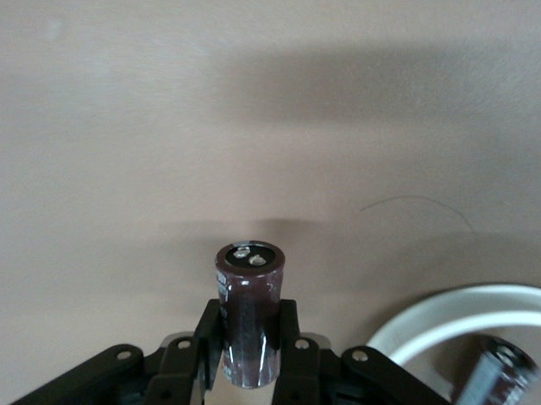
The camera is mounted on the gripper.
Query: Between the dark brown electrolytic capacitor located at [251, 283] and the spot at pixel [235, 178], which is nearer the lens?
Result: The dark brown electrolytic capacitor located at [251, 283]
Query: Between the dark brown electrolytic capacitor located at [251, 283] and the spot at pixel [308, 9], what's the distance (inches)? No need to be exact.
Result: 5 in
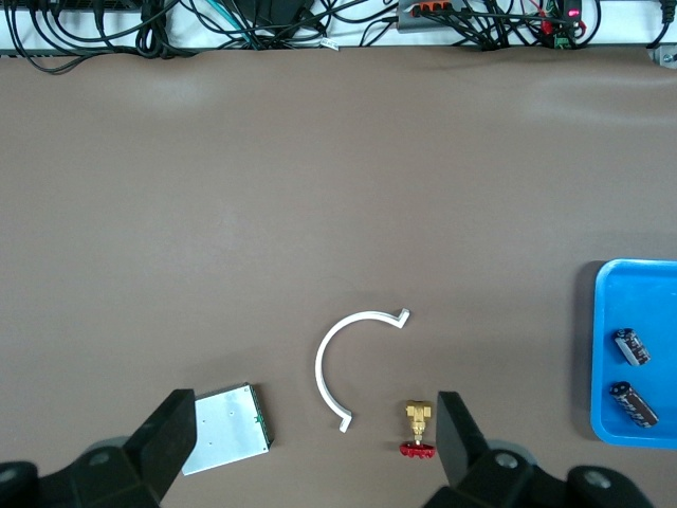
Query: Between the spot at pixel [604, 39] and the spot at pixel [585, 477], what's the distance (inches)? No need to be exact.
Result: 29 in
